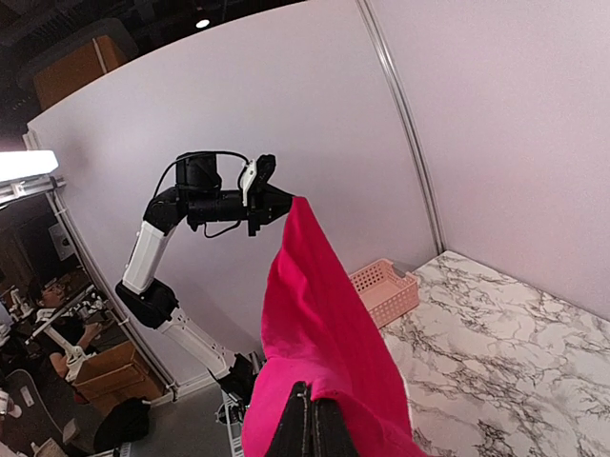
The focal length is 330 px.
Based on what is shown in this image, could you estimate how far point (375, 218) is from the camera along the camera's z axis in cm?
100.5

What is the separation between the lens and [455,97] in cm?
72.1

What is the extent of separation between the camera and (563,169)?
51.0cm

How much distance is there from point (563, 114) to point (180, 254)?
3.160 ft

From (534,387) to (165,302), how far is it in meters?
0.796

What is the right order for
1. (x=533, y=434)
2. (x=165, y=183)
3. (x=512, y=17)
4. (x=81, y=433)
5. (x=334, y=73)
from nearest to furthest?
(x=533, y=434), (x=512, y=17), (x=165, y=183), (x=334, y=73), (x=81, y=433)

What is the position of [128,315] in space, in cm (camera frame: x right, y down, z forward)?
(-51.9, 25.8, 82.6)

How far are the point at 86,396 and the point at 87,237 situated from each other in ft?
1.818

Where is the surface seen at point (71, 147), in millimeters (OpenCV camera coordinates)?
(-625, -212, 690)

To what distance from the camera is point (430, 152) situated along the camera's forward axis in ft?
3.065

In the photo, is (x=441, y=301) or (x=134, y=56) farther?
(x=134, y=56)

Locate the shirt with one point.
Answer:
(315, 315)

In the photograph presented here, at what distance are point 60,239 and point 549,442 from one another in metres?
1.295

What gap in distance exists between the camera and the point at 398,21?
29.46 inches

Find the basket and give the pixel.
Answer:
[386,290]

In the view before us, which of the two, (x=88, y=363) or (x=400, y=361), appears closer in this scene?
(x=400, y=361)

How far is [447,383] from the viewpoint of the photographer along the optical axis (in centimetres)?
59.4

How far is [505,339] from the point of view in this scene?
62.1cm

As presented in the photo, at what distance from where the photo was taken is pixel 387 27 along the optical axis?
2.639 feet
